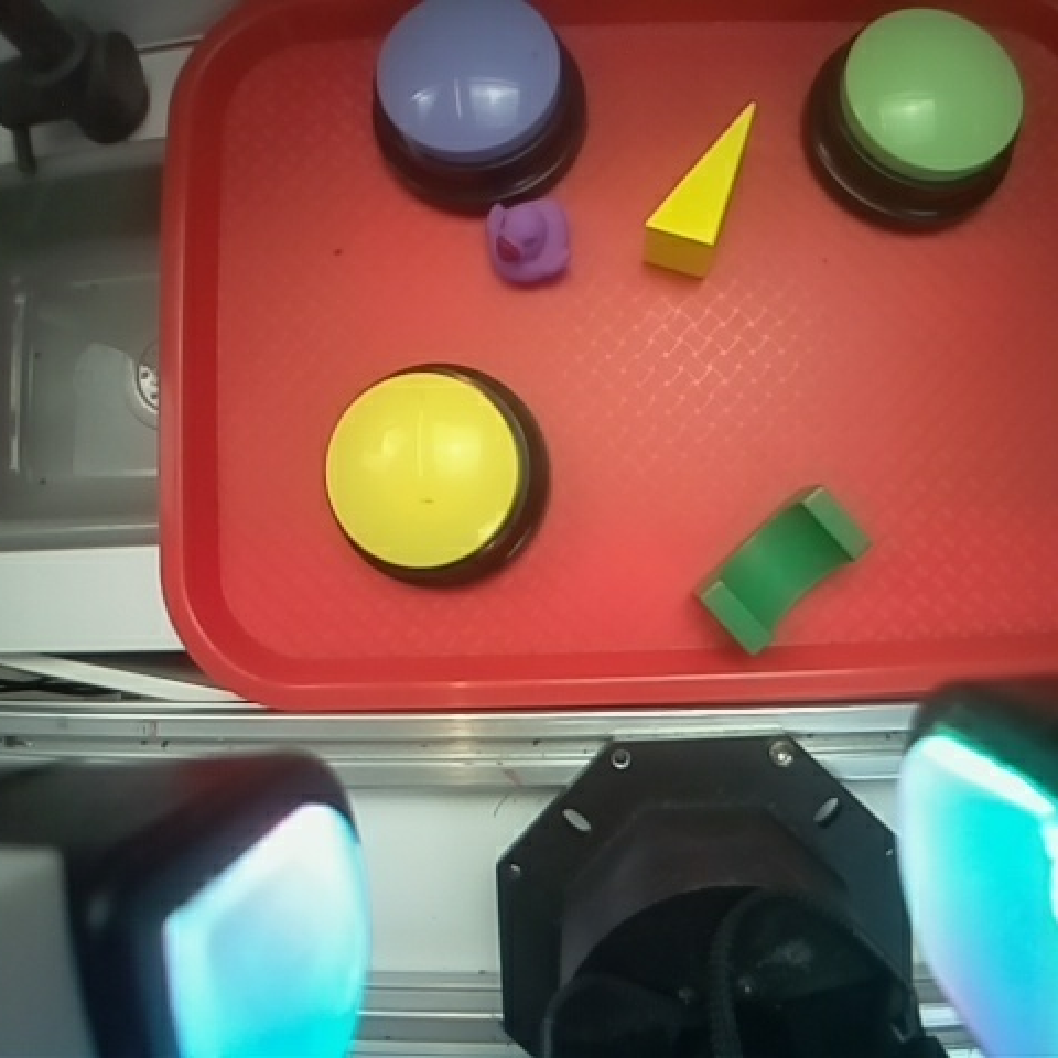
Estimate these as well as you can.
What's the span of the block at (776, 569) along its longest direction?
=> About 6.0 centimetres
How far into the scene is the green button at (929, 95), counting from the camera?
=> About 26.8 centimetres
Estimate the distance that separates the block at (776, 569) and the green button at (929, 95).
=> About 19.1 centimetres
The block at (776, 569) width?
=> About 3.1 centimetres
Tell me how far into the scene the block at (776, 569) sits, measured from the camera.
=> About 27.9 centimetres
